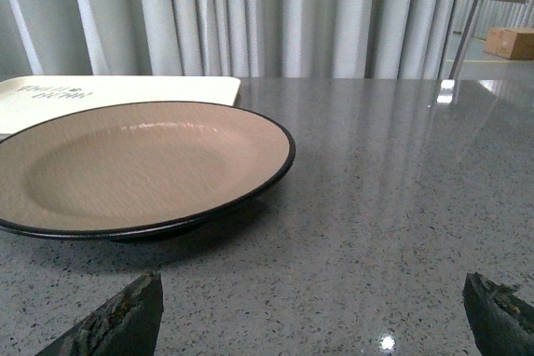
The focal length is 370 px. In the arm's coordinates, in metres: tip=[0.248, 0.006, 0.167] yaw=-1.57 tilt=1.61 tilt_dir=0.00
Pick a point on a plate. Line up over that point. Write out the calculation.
Plate: at (136, 158)
Going straight down, the gripper lands: below the picture
Error right in the picture ≈ -0.131 m
Error up in the picture ≈ 0.222 m
Picture right, in the arm's axes = (cos(yaw), sin(yaw)) = (cos(-1.57), sin(-1.57)) = (0.001, -1.000)
Picture up, in the arm's axes = (-sin(yaw), cos(yaw)) = (1.000, 0.001)
Move = error right × picture right + error up × picture up = -0.131 × (0.001, -1.000) + 0.222 × (1.000, 0.001) = (0.222, 0.131) m
Goal = tip + move = (0.248, 0.006) + (0.222, 0.131) = (0.470, 0.137) m
Distance to move = √(0.222² + 0.131²) = 0.258 m
Lined up to begin with (within 0.02 m)? 0.258 ≥ 0.02, so no
